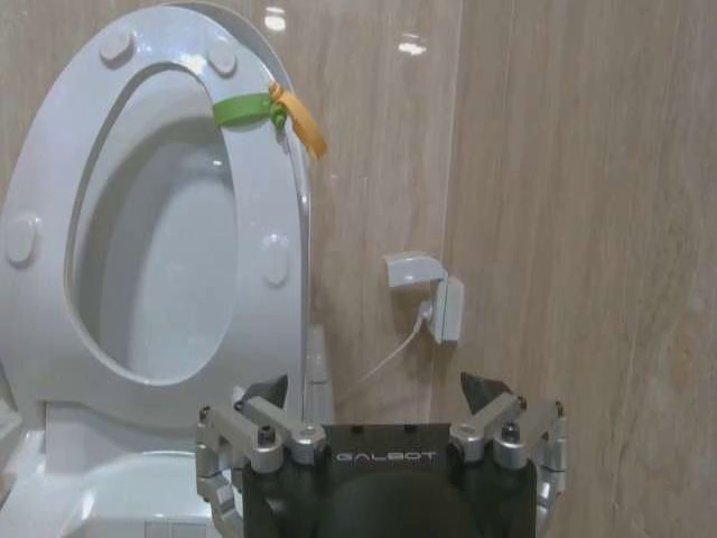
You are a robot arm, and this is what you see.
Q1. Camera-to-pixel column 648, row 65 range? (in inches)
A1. 13.4 inches

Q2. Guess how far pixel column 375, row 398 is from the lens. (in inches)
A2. 34.9 inches

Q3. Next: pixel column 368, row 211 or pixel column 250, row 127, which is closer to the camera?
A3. Pixel column 250, row 127

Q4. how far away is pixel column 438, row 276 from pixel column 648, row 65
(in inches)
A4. 16.7 inches

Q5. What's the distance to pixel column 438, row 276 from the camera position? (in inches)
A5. 28.3 inches

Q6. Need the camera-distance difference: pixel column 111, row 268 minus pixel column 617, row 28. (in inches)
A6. 4.4 inches

